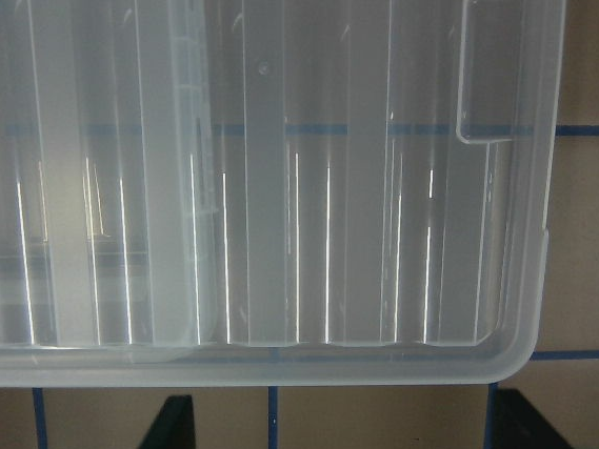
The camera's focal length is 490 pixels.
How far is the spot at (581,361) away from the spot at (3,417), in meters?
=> 0.620
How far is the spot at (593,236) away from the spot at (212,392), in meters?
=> 0.430
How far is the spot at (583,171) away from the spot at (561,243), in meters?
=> 0.075
